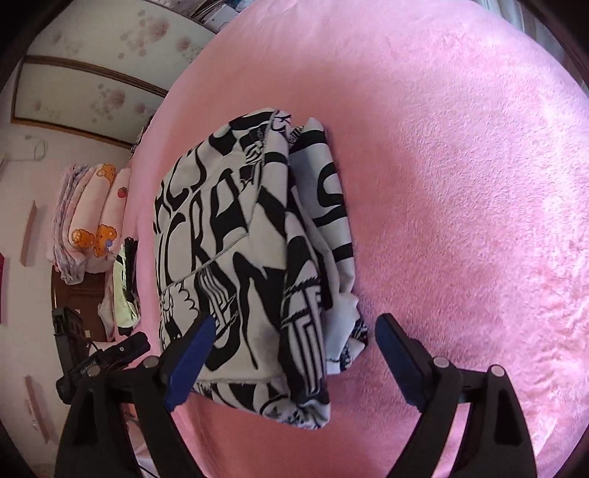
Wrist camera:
Q1. Checking: how far is point [353, 197] from point [306, 308]?
(A) 9cm (B) 16cm (C) 5cm
A1. (A) 9cm

Q2. Checking: how far is point [298, 135] from point [150, 164]?
(A) 10cm (B) 39cm (C) 19cm (D) 77cm
A2. (D) 77cm

Q3. Checking: how far is point [369, 151] from point [369, 177]?
(A) 2cm (B) 1cm
A3. (A) 2cm

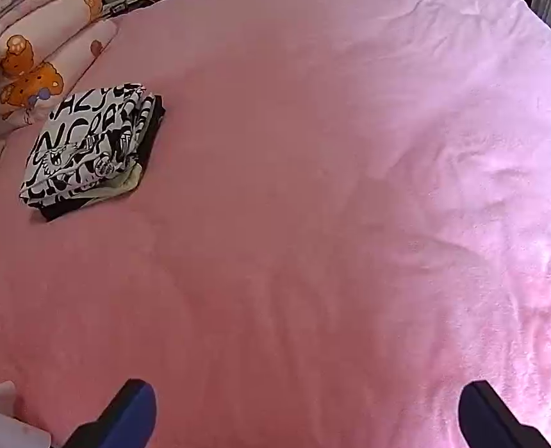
Q4. Checking: how far is point [357, 251] from point [361, 275]?
A4. 4cm

Q5. Checking: how far is point [478, 261] from point [233, 397]?
(A) 37cm (B) 26cm (C) 18cm
A5. (A) 37cm

Q6. Checking: how far is point [323, 172] from point [380, 220]?
(A) 9cm (B) 6cm (C) 14cm
A6. (C) 14cm

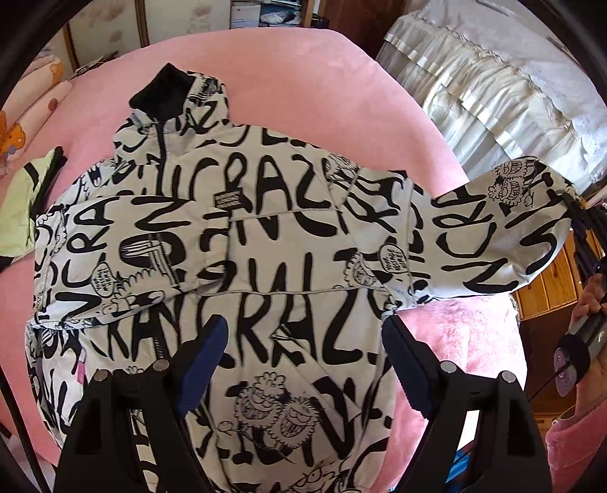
Q7. Checking: how far is point [216, 248] from point [131, 354]?
(A) 94cm (B) 18cm (C) 31cm (D) 54cm
A7. (B) 18cm

Q8. Checking: how far is point [450, 319] from point [455, 372]?
(A) 30cm (B) 18cm
A8. (A) 30cm

Q9. Checking: how far is point [349, 177] from point [278, 219]?
(A) 8cm (B) 14cm
A9. (B) 14cm

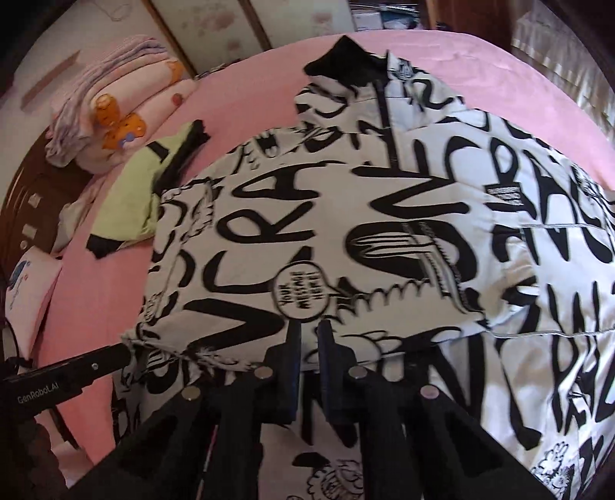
Q10. Checking: how far is point [300, 97] from point [315, 159]?
(A) 7cm (B) 14cm (C) 4cm
A10. (B) 14cm

Q11. Checking: how far is point [162, 301] from point [408, 358]?
(A) 24cm (B) 15cm (C) 10cm (D) 6cm
A11. (A) 24cm

Q12. Checking: how far is point [460, 119] from point [351, 459]?
(A) 38cm (B) 79cm
A12. (A) 38cm

